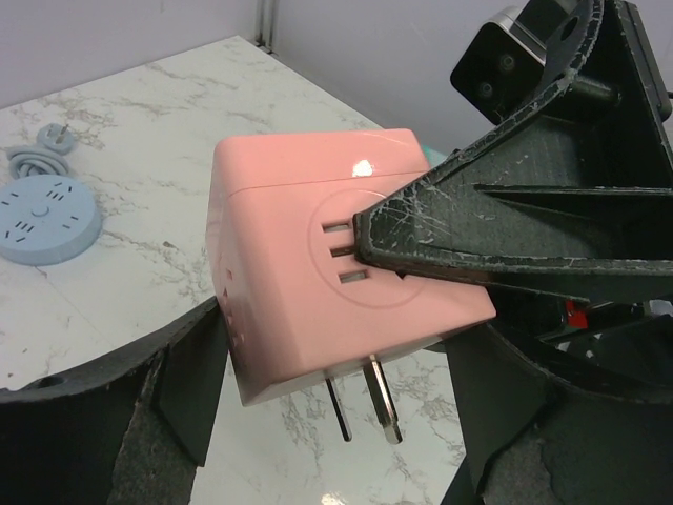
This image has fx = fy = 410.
[request] Tell me the distance from the viewpoint to the surface at (333, 149).
1: 109 millimetres
2: 52 millimetres
[reply] 1
[request] State how much farther from the camera the surface at (247, 19) is than the surface at (603, 296).
1: 1451 millimetres
2: 676 millimetres
[reply] 2
[request] does the surface at (579, 319) exceed 83 millimetres in distance from the camera
1: No
2: Yes
[reply] 2
[request] how far away is the surface at (407, 184) from the camera in this shot
1: 69 millimetres
2: 102 millimetres
[reply] 2
